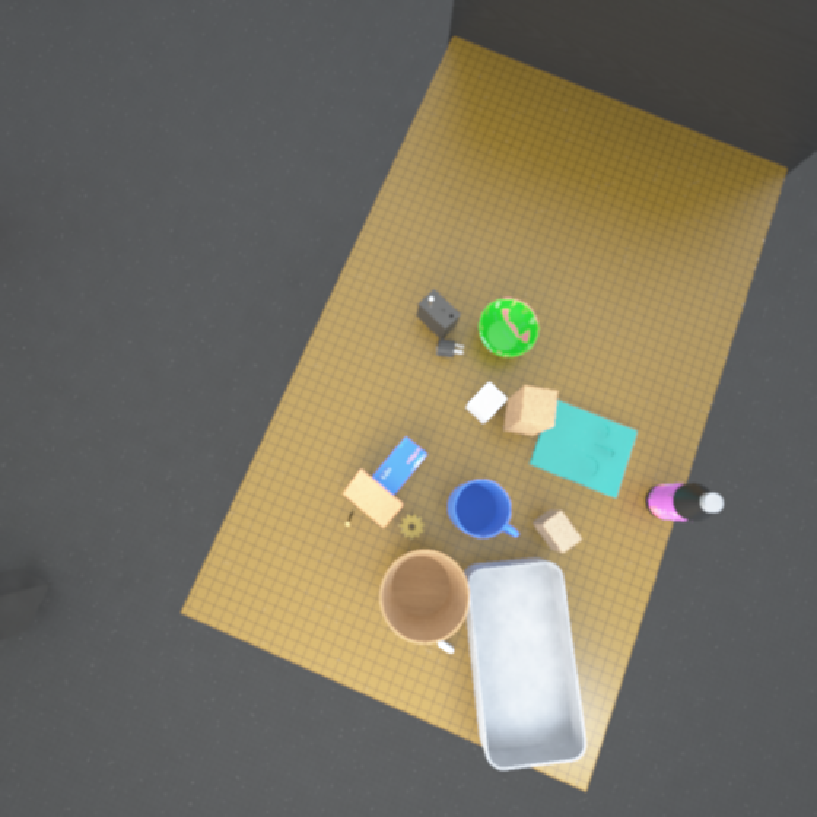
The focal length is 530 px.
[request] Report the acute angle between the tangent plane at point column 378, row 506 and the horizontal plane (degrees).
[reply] 43
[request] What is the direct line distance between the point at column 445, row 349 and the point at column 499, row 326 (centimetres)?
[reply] 12.9
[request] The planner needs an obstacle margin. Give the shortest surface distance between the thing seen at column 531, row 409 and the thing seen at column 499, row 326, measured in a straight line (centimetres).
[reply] 7.3
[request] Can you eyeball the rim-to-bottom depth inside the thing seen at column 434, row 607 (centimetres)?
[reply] 11.1
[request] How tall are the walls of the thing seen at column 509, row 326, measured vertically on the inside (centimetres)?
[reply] 5.3
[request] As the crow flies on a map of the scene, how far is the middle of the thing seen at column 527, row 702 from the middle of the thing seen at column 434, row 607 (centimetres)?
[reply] 20.7
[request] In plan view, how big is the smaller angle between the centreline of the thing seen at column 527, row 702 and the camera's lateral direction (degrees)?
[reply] 84
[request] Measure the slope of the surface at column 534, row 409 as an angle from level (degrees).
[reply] 0
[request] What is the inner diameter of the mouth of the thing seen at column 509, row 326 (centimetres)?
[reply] 11.0
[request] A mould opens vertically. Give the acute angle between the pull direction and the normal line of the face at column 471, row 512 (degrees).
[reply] 0
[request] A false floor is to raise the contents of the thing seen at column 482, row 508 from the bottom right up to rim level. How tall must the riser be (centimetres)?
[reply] 10.9
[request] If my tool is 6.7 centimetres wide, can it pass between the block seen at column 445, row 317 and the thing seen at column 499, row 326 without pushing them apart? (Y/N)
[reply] N.
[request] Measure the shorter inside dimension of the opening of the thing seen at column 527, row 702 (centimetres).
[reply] 16.1
